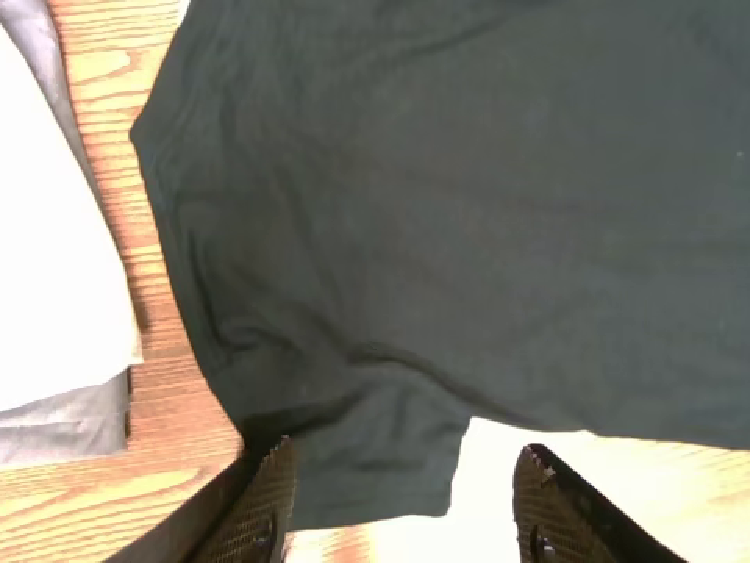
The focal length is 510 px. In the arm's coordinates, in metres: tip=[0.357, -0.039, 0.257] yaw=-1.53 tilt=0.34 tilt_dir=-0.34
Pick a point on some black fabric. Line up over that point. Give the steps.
Black fabric: pixel (528, 211)
Spot straight below the gripper: (357, 277)
Gap right in the picture ≈ 0.122 m
Gap up in the picture ≈ 0.046 m
Picture right, in the arm's axes = (cos(yaw), sin(yaw)) = (cos(-1.53), sin(-1.53)) = (0.041, -0.999)
Picture up, in the arm's axes = (-sin(yaw), cos(yaw)) = (0.999, 0.041)
Move = gap right · picture right + gap up · picture up = 0.122 · (0.041, -0.999) + 0.046 · (0.999, 0.041) = (0.051, -0.120) m
Goal = tip + move = (0.357, -0.039) + (0.051, -0.120) = (0.408, -0.159) m
Length of the move = √(0.051² + (-0.120)²) = 0.130 m
Already lined up (within 0.02 m)? 0.130 ≥ 0.02, so no
